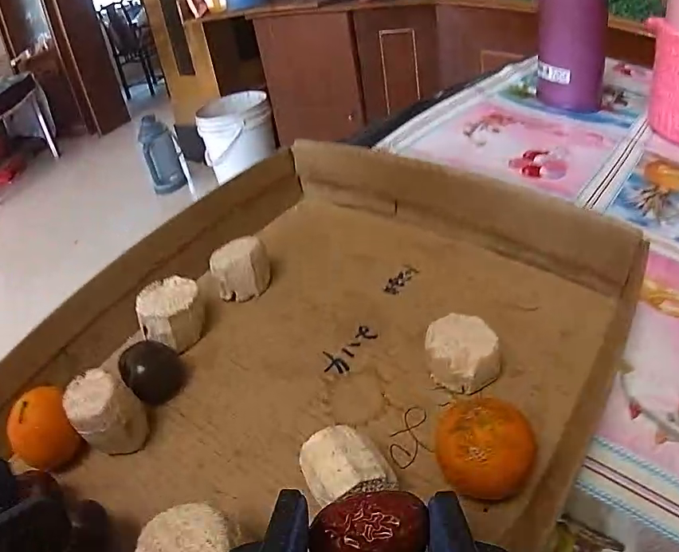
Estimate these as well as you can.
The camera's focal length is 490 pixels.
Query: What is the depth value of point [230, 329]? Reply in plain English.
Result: Estimated at 218 millimeters.
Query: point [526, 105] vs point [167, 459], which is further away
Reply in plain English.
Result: Point [526, 105], by depth.
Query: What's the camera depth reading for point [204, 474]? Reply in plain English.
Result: Estimated at 159 millimeters.
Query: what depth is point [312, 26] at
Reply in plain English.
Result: 1384 millimeters from the camera.
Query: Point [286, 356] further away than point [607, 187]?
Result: No.
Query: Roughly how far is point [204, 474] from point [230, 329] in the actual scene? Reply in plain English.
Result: Approximately 74 millimeters.
